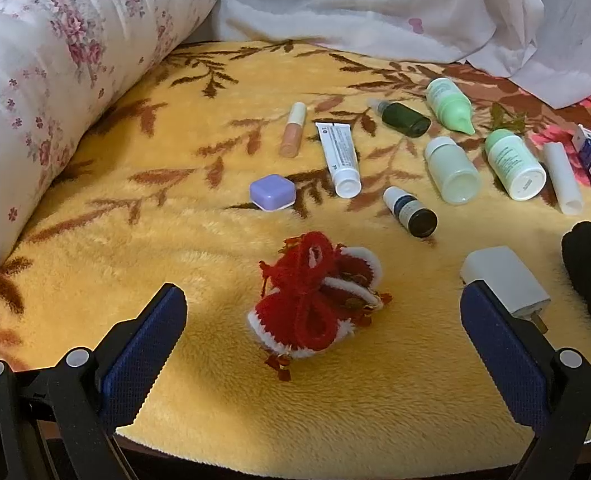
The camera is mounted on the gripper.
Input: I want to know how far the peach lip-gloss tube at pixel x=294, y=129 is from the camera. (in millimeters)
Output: roughly 334 millimeters
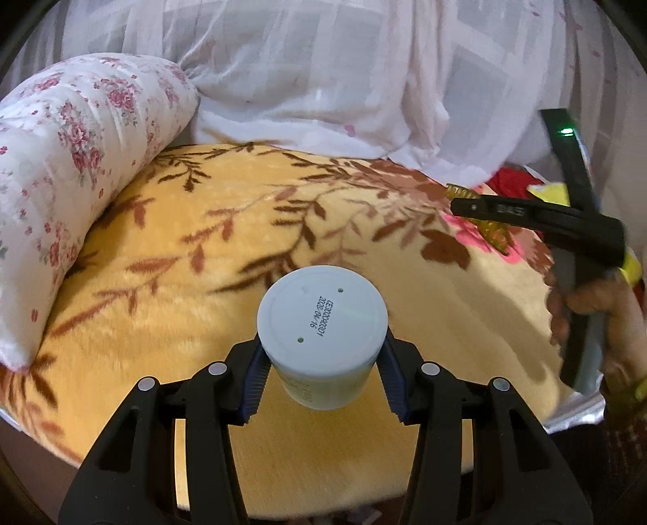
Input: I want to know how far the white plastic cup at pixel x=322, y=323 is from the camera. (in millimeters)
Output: roughly 93 millimeters
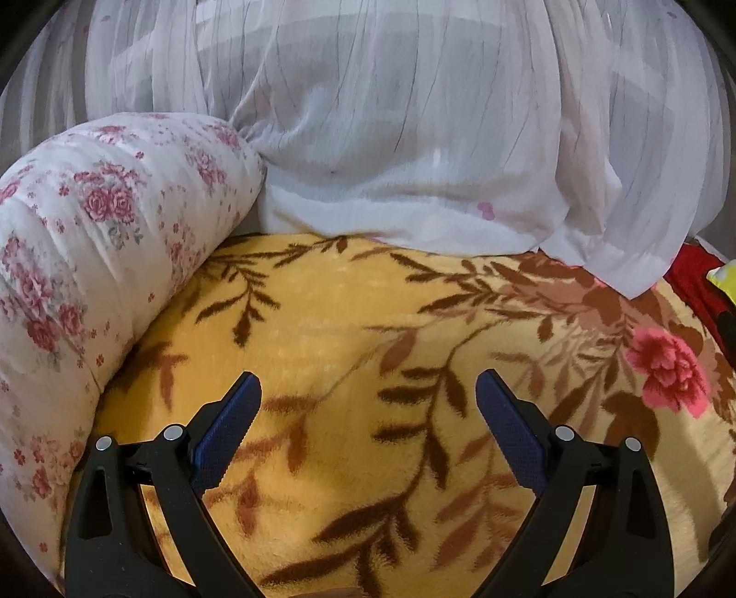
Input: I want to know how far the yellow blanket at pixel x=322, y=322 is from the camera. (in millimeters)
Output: roughly 297 millimeters
